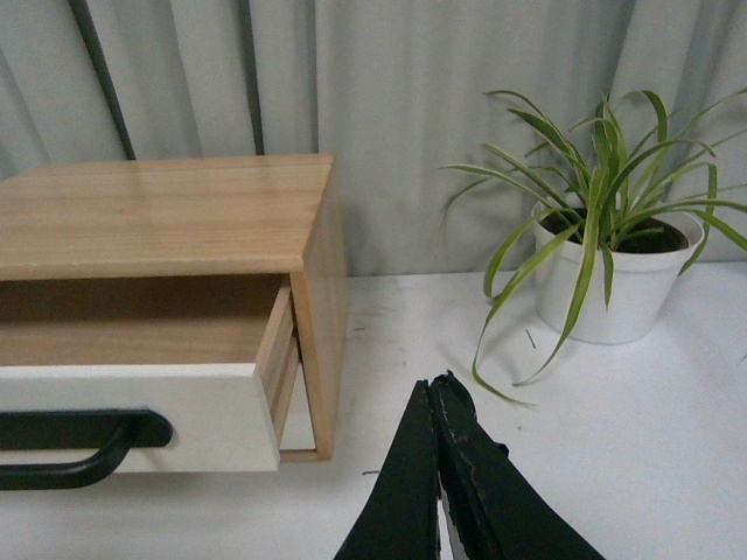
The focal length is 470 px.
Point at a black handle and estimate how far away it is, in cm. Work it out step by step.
Position in the image: (138, 428)
Opposite edges: (85, 410), (86, 484)
Size in pixels = sqrt((86 - 85)^2 + (484 - 410)^2) = 74 px
Real size: about 3.7 cm
Distance from the camera = focal length * real size / size in pixels = 470 * 3.7 / 74 = 23.5 cm
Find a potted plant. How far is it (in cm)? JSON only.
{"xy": [608, 228], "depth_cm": 51.8}
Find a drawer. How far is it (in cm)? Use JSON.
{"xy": [199, 350], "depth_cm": 35.6}
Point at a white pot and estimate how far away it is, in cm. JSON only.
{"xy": [644, 279], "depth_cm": 48.1}
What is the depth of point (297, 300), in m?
0.32
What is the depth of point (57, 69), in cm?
51.7
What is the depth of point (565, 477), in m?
0.40
